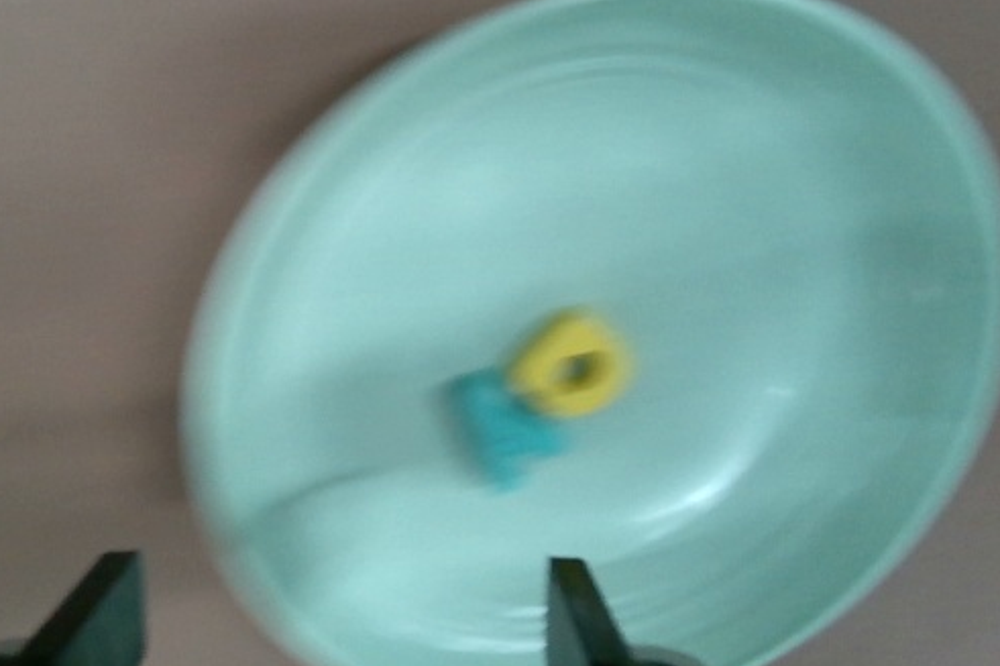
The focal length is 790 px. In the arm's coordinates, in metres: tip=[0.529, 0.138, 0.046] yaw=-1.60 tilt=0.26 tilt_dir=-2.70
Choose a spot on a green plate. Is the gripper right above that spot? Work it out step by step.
Green plate: pixel (724, 210)
Spot straight below the gripper: (338, 469)
Offset right in the picture ≈ 0.099 m
Offset up in the picture ≈ 0.065 m
Picture right, in the arm's axes = (cos(yaw), sin(yaw)) = (cos(-1.60), sin(-1.60)) = (-0.029, -1.000)
Picture up, in the arm's axes = (-sin(yaw), cos(yaw)) = (1.000, -0.029)
Move = offset right × picture right + offset up × picture up = 0.099 × (-0.029, -1.000) + 0.065 × (1.000, -0.029) = (0.062, -0.101) m
Target = tip + move = (0.529, 0.138) + (0.062, -0.101) = (0.591, 0.037) m
Distance to move = √(0.062² + (-0.101)²) = 0.119 m
Lined up (within 0.02 m)? 0.119 ≥ 0.02, so no
